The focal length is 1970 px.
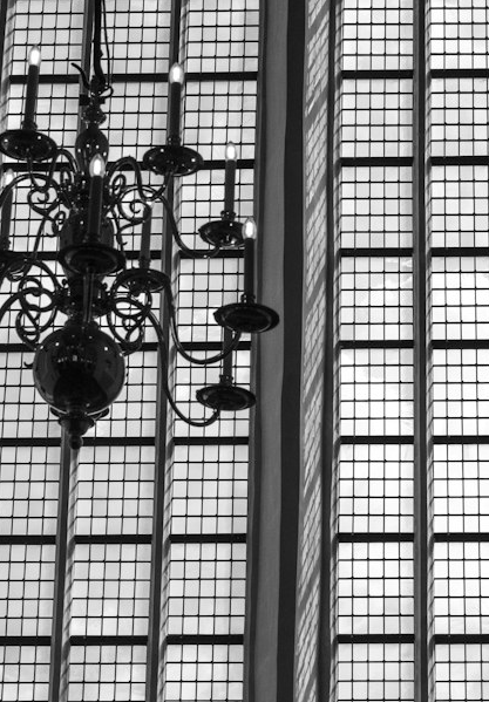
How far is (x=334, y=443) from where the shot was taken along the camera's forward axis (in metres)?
9.56

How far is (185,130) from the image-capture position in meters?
10.2

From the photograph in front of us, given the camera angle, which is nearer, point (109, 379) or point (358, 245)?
point (109, 379)

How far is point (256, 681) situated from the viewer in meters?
9.20

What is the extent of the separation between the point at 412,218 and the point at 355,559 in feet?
5.83

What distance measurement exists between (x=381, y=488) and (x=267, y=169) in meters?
1.69

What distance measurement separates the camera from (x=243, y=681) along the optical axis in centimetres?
929

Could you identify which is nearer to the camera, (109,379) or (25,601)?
(109,379)

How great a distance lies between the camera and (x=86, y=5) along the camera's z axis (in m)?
10.3

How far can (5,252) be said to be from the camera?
6374 mm

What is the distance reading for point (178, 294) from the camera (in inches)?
390

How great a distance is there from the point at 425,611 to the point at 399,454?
2.54 ft

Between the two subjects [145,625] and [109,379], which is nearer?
[109,379]

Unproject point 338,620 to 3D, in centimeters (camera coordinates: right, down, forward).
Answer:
(44, 126, 933)

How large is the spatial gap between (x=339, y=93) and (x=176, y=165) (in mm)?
4068

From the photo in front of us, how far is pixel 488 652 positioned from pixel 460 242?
2053 mm

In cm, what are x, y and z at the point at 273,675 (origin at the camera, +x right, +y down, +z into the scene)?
(13, 143, 887)

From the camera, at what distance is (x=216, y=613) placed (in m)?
9.39

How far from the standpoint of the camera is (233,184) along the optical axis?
6180 millimetres

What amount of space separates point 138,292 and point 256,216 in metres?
3.66

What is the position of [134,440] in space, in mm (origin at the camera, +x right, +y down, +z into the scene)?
(-537, 432, 9683)
